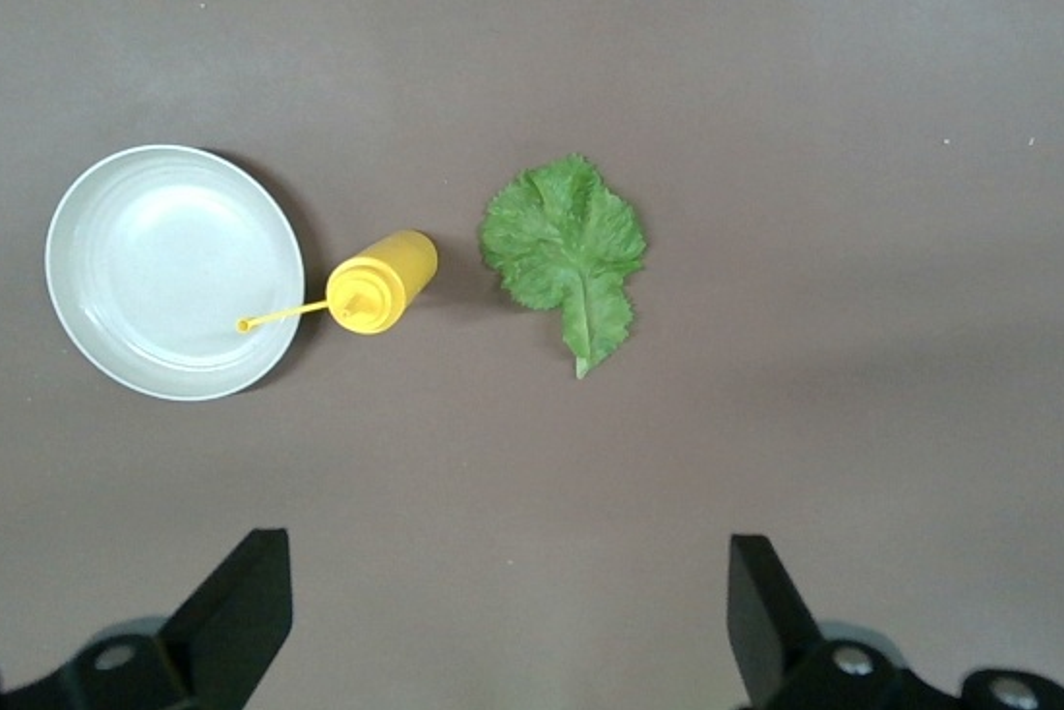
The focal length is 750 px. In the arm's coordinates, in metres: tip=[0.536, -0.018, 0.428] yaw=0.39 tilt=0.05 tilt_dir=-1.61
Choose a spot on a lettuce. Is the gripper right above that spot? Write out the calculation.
Lettuce: pixel (561, 248)
Where the gripper would land: (556, 274)
Error right in the image ≈ 0.005 m
Error up in the image ≈ 0.020 m
Image right, in the arm's axes = (cos(yaw), sin(yaw)) = (cos(0.39), sin(0.39)) = (0.925, 0.380)
Image up, in the arm's axes = (-sin(yaw), cos(yaw)) = (-0.380, 0.925)
Move = error right × image right + error up × image up = 0.005 × (0.925, 0.380) + 0.020 × (-0.380, 0.925) = (-0.003, 0.020) m
Goal = tip + move = (0.536, -0.018) + (-0.003, 0.020) = (0.533, 0.002) m
Length of the move = √((-0.003)² + 0.020²) = 0.02022 m
Lined up (within 0.02 m)? 0.02022 ≥ 0.02, so no
